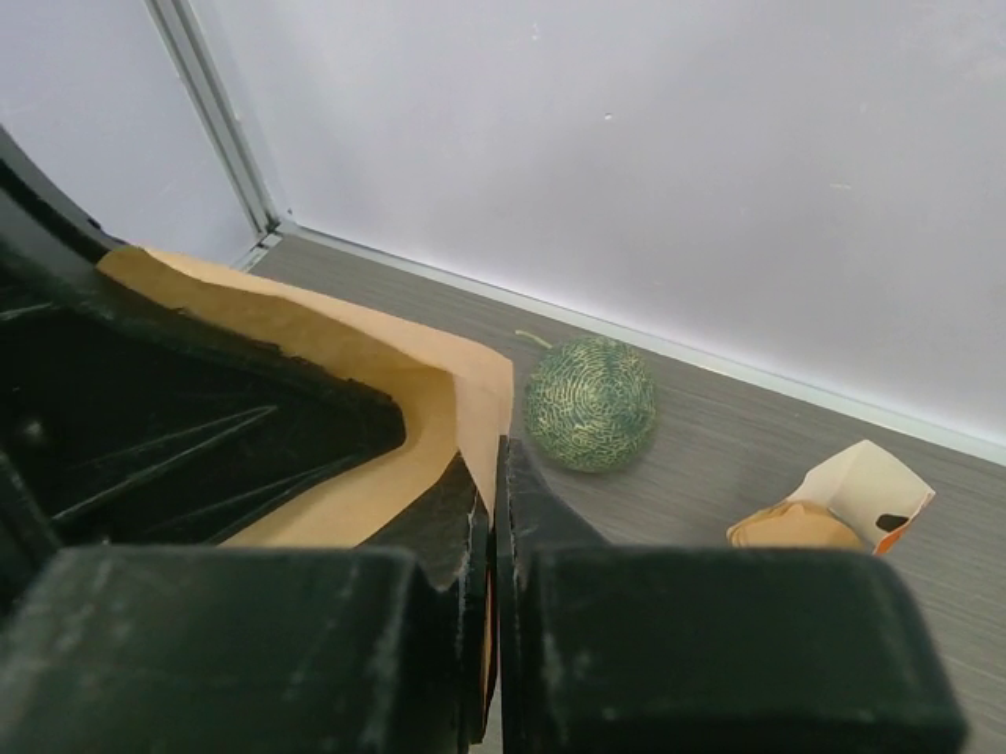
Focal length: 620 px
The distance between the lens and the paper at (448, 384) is 0.157 m.
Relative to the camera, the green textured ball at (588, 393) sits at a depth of 0.496 m.
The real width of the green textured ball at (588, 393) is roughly 0.109 m.
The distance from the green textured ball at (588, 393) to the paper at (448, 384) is 0.349 m.
